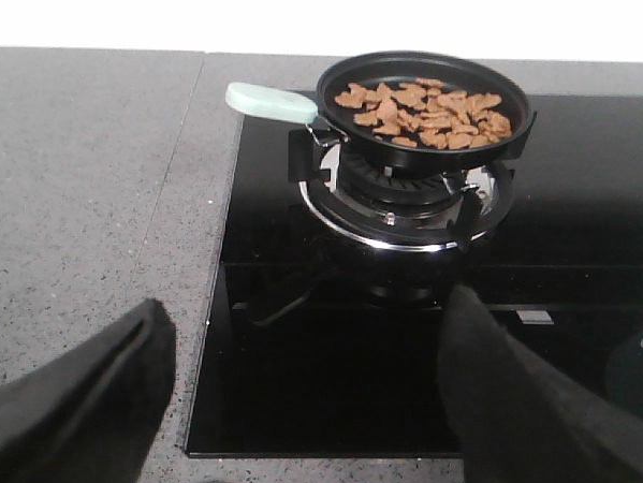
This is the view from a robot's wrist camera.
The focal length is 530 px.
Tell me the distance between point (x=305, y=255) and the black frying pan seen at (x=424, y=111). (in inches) 6.0
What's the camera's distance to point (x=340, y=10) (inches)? 24.8
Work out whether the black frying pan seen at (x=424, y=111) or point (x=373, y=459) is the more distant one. black frying pan seen at (x=424, y=111)
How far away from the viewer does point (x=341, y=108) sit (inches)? 16.8
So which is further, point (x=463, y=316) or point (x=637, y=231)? point (x=637, y=231)
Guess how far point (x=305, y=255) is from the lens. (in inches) 15.6
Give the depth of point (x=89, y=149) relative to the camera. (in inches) 19.5
